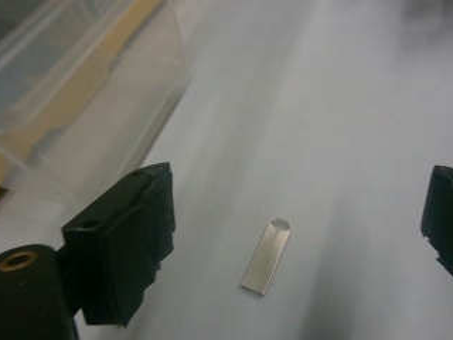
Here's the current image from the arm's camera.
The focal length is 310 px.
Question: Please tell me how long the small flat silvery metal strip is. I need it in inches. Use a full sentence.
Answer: Tip to tip, the small flat silvery metal strip measures about 1.5 in.

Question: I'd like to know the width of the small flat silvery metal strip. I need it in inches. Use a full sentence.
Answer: Side to side, the width of the small flat silvery metal strip is about 0.5 in.

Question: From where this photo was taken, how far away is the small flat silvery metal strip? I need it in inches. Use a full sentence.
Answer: From where the picture was taken, the small flat silvery metal strip is about 6.1 in away.

